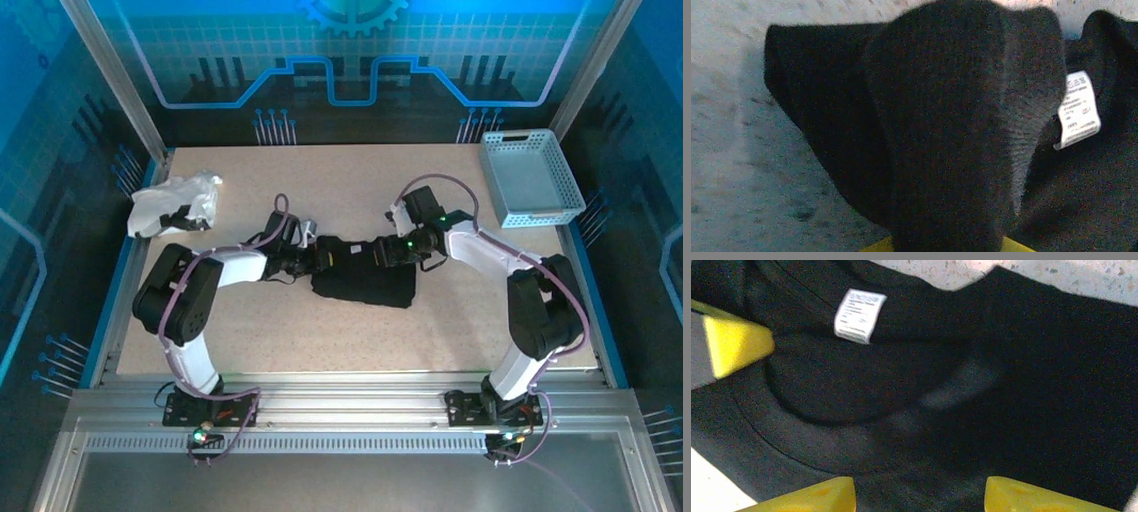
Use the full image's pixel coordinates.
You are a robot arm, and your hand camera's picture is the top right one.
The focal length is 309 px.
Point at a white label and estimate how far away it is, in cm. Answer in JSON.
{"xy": [1078, 109], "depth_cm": 12.4}
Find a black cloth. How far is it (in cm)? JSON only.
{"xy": [952, 141], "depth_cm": 5.0}
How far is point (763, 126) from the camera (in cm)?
8.5
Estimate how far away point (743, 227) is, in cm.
8.3
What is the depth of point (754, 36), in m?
0.083
